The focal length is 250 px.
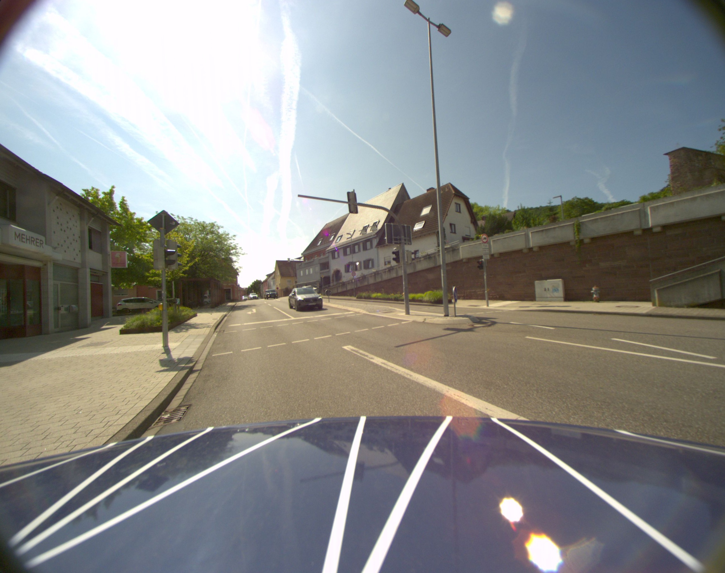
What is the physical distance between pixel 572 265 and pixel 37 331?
971 inches

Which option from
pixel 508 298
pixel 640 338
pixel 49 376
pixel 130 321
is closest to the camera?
pixel 49 376

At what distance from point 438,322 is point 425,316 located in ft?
8.32

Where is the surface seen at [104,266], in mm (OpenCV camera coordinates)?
(-14587, -1293, 14321)

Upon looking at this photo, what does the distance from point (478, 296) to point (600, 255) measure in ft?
24.7

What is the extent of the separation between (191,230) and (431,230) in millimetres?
26122

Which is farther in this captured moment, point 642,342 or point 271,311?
point 271,311

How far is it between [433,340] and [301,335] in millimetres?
4661

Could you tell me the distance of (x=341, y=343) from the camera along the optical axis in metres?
7.60

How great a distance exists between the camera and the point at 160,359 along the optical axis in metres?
6.72

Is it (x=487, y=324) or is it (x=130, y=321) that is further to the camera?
(x=130, y=321)

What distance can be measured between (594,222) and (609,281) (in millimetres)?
3269

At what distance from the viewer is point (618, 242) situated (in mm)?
13333

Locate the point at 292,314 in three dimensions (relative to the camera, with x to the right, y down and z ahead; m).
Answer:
(-4.75, 1.64, 16.84)

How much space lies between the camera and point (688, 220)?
11160 mm

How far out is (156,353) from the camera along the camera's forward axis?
24.1ft

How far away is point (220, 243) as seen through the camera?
29.5m

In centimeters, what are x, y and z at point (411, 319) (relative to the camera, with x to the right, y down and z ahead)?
(208, 133, 1115)

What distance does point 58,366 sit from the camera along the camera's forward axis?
610cm

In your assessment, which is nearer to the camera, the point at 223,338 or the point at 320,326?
the point at 223,338

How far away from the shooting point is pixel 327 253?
5039 centimetres

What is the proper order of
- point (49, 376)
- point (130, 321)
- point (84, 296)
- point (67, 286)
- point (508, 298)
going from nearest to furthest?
point (49, 376), point (67, 286), point (84, 296), point (130, 321), point (508, 298)

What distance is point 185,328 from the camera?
1161 centimetres
